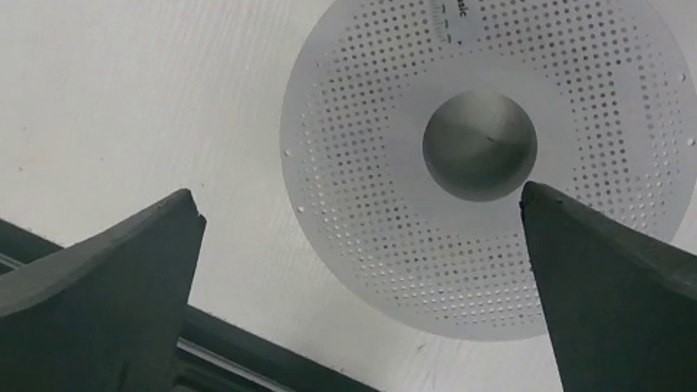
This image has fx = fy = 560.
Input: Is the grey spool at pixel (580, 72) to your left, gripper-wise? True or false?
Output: False
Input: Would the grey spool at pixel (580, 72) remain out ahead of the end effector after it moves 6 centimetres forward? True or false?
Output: True
